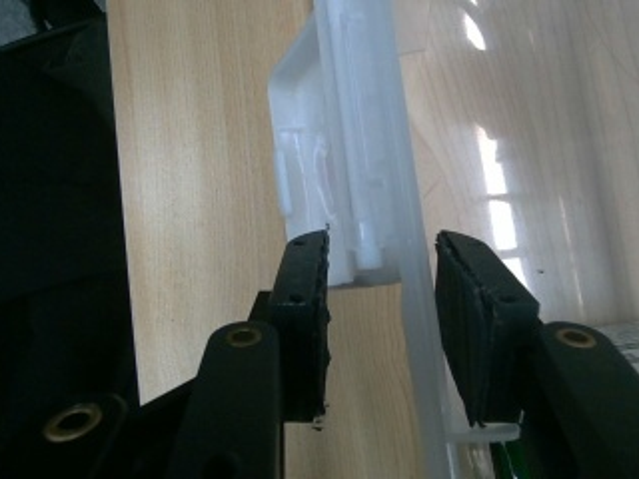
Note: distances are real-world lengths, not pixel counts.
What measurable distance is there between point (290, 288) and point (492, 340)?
3.5 cm

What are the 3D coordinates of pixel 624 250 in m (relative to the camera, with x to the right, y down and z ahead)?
(0.115, 0.004, 0.157)

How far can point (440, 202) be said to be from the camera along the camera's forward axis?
0.563 feet

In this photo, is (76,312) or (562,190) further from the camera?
(76,312)

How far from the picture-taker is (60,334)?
0.219 meters

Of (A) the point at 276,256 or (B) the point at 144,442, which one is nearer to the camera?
(B) the point at 144,442

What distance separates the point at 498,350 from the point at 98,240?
0.725 ft

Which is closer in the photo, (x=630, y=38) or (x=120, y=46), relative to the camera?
(x=630, y=38)

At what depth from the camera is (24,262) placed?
0.685 ft

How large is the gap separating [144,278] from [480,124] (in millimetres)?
155

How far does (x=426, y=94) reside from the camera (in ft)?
0.578

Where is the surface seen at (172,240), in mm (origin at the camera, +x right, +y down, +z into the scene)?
(-63, 0, 191)

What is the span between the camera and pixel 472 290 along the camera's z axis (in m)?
0.076

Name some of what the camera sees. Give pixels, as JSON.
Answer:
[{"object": "latch", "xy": [302, 180]}]

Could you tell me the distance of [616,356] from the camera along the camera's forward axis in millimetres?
62

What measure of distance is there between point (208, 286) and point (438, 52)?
137mm

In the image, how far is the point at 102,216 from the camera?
9.45 inches

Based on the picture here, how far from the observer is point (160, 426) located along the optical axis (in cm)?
6.4
